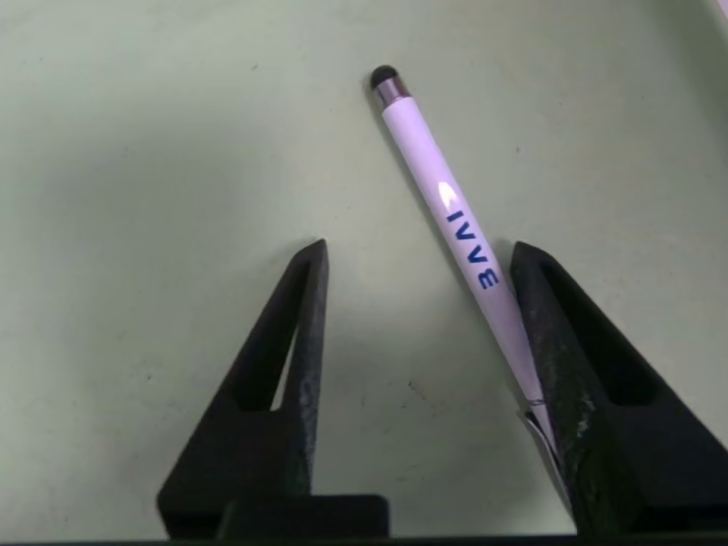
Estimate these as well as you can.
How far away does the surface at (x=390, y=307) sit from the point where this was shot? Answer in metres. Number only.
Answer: 0.127
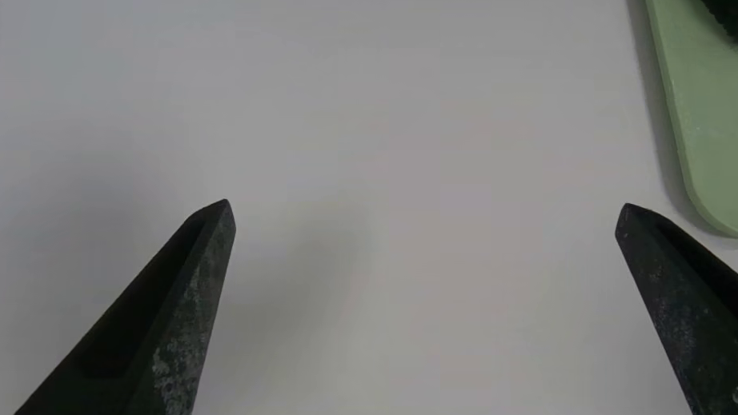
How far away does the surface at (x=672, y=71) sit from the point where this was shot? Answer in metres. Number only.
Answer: 0.294
